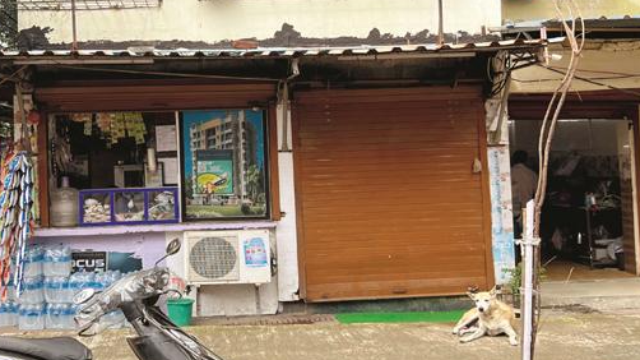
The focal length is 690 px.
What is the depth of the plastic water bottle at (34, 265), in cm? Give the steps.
Edges: (32, 246), (31, 278)
Real size ~ 35.0 cm
Size in the image = sqrt((32 - 31)**2 + (278 - 246)**2) = 32 px
Distance = focal length * real size / size in the image = 690 * 35.0 / 32 = 754.7 cm
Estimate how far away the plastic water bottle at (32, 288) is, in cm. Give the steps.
Edges: (33, 277), (32, 304)
Real size ~ 29.9 cm
Size in the image = sqrt((33 - 32)**2 + (304 - 277)**2) = 27 px
Distance = focal length * real size / size in the image = 690 * 29.9 / 27 = 764.1 cm
